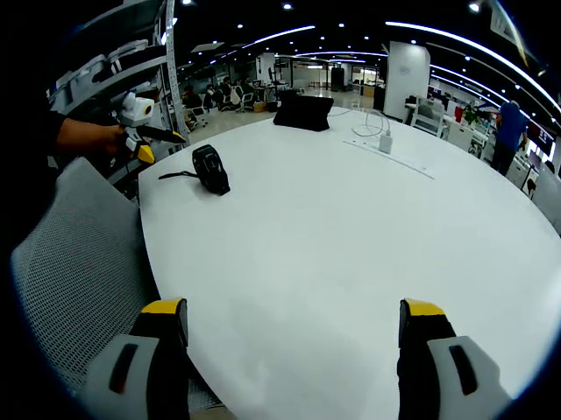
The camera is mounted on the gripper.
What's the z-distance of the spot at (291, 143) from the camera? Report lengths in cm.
52.0
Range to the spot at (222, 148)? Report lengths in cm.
53.8
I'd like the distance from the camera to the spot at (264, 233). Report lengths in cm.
26.7
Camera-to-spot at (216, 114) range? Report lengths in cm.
457.3
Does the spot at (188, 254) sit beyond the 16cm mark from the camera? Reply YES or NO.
YES.
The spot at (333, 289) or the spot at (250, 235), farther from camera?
spot at (250, 235)
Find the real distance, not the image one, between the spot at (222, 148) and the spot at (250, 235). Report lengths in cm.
39.7
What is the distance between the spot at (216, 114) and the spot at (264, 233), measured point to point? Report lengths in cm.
560.6
